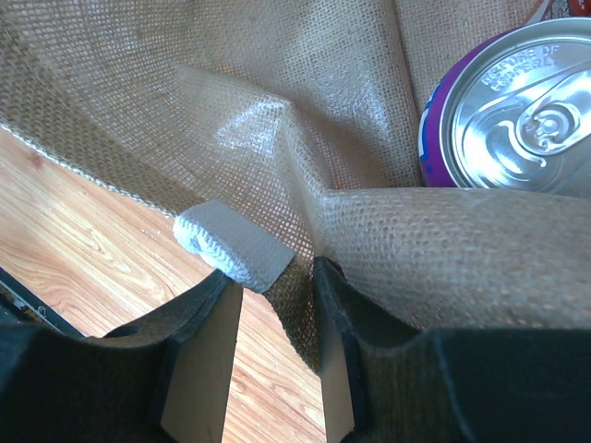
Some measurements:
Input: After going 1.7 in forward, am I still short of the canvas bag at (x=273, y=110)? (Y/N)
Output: Y
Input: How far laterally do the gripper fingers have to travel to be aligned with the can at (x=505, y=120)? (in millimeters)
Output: It comes to 66 mm right.
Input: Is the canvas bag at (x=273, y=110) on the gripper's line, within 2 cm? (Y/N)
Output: N
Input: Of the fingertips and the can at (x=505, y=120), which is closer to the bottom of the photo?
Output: The fingertips are nearer the bottom of the photo than the can at (x=505, y=120).
